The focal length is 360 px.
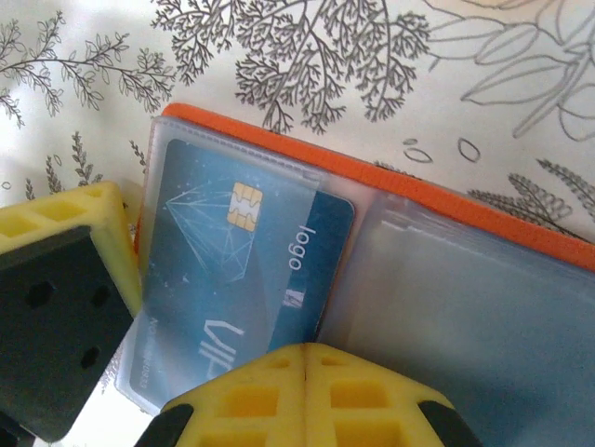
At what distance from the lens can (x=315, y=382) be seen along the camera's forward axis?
7.0 centimetres

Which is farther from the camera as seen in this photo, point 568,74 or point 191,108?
point 191,108

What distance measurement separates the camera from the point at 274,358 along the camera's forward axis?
0.082 m

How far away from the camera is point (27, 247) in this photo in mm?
77

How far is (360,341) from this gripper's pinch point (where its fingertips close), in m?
0.015

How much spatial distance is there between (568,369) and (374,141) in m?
0.062

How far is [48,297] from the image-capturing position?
0.079 meters

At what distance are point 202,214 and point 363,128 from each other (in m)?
0.051

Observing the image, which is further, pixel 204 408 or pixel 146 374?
pixel 146 374

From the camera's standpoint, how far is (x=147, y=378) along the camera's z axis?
0.127 metres

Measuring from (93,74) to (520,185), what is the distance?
0.131m

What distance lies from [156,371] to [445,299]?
0.099m

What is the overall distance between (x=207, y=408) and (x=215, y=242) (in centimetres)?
5.0

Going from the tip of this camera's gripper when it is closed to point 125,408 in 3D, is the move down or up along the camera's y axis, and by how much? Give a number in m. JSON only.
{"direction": "down", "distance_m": 0.037}

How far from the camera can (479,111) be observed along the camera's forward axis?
0.243 ft

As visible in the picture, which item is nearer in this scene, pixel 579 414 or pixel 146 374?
pixel 579 414

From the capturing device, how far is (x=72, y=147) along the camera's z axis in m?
0.131

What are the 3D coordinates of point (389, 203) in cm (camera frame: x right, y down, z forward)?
(2.0, -0.4, 8.2)

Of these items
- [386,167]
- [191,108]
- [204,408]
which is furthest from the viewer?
[191,108]

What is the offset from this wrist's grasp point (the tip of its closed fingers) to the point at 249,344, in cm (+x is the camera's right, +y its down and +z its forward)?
(-1.6, -0.1, 1.2)

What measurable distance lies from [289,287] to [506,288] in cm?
5.0

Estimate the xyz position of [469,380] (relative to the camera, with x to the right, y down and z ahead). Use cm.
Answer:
(3.8, 3.5, 8.0)

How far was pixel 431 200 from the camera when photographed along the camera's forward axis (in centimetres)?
7.9

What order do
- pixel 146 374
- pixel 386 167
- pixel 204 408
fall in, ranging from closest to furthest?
pixel 204 408
pixel 386 167
pixel 146 374

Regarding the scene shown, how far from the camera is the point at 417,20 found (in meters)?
0.076

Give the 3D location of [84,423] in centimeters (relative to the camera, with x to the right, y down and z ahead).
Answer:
(-9.4, 8.7, 15.6)

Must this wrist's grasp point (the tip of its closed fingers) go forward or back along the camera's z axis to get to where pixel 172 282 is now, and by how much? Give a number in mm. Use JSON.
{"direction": "forward", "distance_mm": 20}
